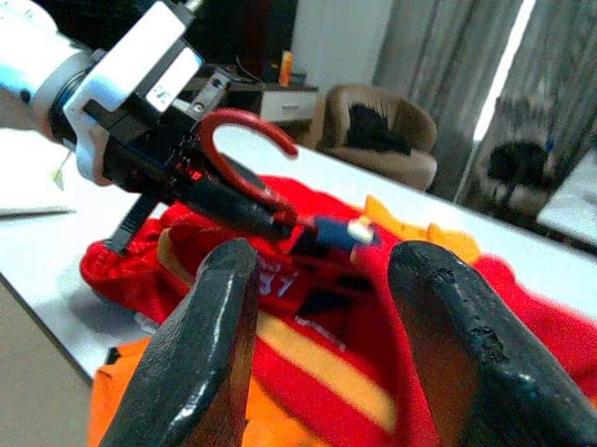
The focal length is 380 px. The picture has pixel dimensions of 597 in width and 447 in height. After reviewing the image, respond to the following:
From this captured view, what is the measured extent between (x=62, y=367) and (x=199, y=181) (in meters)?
0.206

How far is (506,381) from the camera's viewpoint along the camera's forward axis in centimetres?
5.6

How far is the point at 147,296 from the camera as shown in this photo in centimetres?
33.0

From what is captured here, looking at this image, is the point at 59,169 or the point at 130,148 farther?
the point at 59,169

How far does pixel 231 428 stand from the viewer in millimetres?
64

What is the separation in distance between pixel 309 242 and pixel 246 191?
63 mm

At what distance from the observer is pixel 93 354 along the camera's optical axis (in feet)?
1.021

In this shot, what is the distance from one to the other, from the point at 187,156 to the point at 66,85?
0.239ft

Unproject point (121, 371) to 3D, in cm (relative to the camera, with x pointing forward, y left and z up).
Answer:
(26.9, 12.6, -10.8)

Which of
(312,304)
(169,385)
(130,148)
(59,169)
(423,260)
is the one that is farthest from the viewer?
(59,169)

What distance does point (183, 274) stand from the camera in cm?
31.9

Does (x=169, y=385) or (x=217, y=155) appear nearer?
(x=169, y=385)

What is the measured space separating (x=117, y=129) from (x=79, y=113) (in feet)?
0.057

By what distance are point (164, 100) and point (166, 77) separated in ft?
0.034

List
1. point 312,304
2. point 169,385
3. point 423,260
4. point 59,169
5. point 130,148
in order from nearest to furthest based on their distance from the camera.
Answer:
point 169,385 → point 423,260 → point 130,148 → point 312,304 → point 59,169

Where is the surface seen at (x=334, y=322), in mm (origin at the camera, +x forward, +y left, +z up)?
(298, -29, -81)

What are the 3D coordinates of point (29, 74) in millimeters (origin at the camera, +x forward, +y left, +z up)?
(202, 144, 78)

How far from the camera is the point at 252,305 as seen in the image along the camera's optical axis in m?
0.080

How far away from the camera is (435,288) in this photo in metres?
0.073

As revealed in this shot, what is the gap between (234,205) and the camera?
0.226 metres

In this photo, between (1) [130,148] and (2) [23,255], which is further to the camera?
(2) [23,255]

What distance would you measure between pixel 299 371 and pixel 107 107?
7.80 inches

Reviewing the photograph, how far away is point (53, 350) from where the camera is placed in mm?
314
